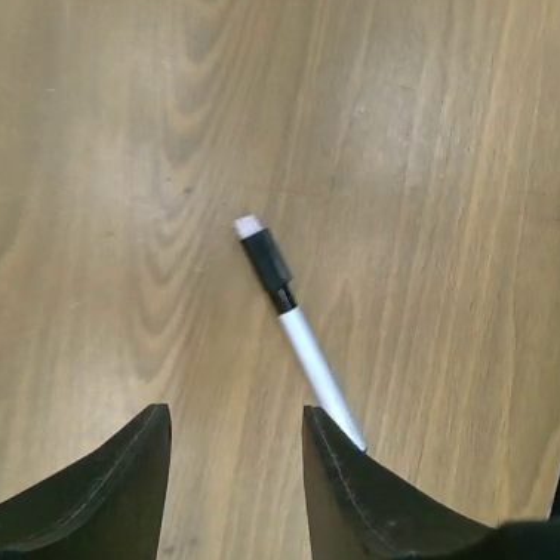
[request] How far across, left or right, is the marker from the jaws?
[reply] 0.6 centimetres right.
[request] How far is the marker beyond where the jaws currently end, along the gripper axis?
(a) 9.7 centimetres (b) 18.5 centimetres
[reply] a
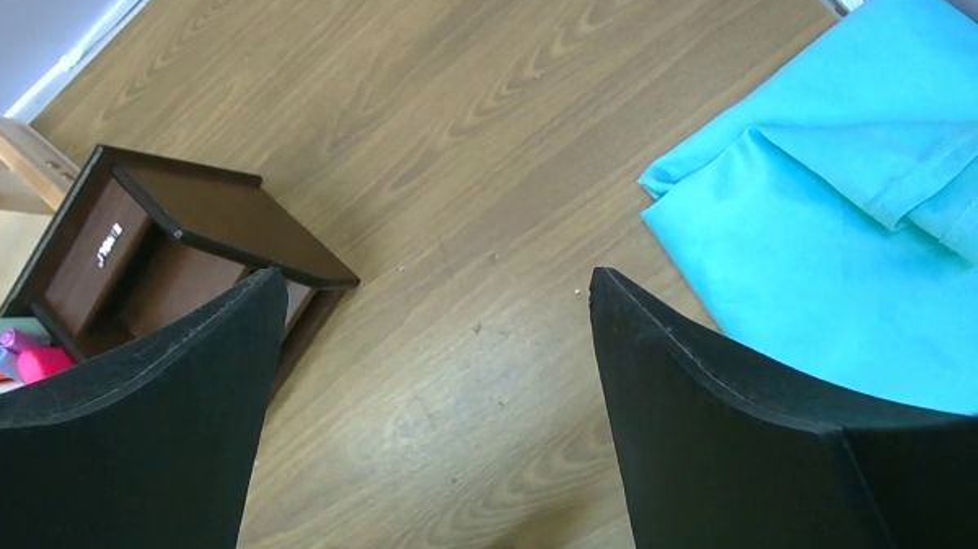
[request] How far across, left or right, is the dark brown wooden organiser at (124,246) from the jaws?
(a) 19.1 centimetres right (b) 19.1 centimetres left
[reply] b
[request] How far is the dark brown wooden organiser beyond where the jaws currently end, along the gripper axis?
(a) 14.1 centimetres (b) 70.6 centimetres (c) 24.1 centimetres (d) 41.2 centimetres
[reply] a
